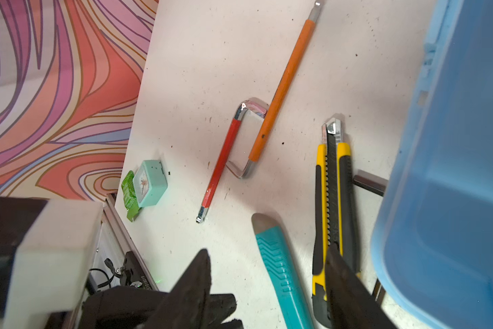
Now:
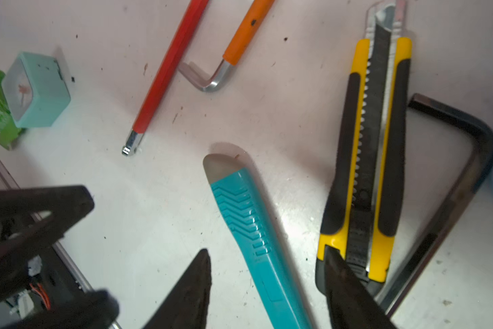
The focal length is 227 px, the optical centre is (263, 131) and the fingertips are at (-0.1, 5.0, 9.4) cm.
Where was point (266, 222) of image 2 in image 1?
[289, 266]
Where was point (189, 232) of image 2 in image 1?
[237, 279]
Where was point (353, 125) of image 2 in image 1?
[321, 199]
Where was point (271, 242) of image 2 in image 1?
[293, 282]
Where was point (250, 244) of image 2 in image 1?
[279, 283]
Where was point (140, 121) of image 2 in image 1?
[206, 199]
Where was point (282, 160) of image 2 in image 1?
[289, 222]
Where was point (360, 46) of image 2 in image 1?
[320, 148]
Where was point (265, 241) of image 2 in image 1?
[289, 282]
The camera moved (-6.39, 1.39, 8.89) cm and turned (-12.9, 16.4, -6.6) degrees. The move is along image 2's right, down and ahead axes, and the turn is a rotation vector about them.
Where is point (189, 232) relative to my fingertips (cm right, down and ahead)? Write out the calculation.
Same point in image 1: (237, 279)
Lens distortion: small
With the camera's turn undone = (237, 279) rotated by (12.9, -16.4, 6.6) degrees = (160, 216)
Disparity in x = 160 - 189 = -29 px
Pixels from centre = 160 - 263 = -103 px
Depth = (focal length · move right - pixels from centre · move ahead) / disparity = (227 · (-6.39) - (-103) · 8.89) / (-29) = (-1450.53 - (-915.67)) / (-29) = -534.86 / (-29) = 18.4 cm
Right of the camera ≈ -5.9 cm
Down from the camera ≈ 7.7 cm
From the fingertips = (right, down, depth) - fingertips = (-5.9, 7.7, 18.4) - (-0.1, 5.0, 9.4) = (-5.8, 2.7, 9.0) cm
Is that point where the fingertips would close? no
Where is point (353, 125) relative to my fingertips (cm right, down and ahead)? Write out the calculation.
Same point in image 1: (321, 199)
Lens distortion: small
With the camera's turn undone = (321, 199) rotated by (12.9, -16.4, 6.6) degrees = (249, 147)
Disparity in x = 249 - 353 = -104 px
Pixels from centre = 249 - 263 = -14 px
Depth = (focal length · move right - pixels from centre · move ahead) / disparity = (227 · (-6.39) - (-14) · 8.89) / (-104) = (-1450.53 - (-124.46)) / (-104) = -1326.07 / (-104) = 12.8 cm
Right of the camera = (x - centre x) · depth / focal length = (353 - 263) · 12.8 / 227 = 5.1 cm
Down from the camera = (y - centre y) · depth / focal length = (125 - 131) · 12.8 / 227 = -0.3 cm
From the fingertips = (right, down, depth) - fingertips = (5.1, -0.3, 12.8) - (-0.1, 5.0, 9.4) = (5.2, -5.3, 3.4) cm
Is that point where the fingertips would close? no
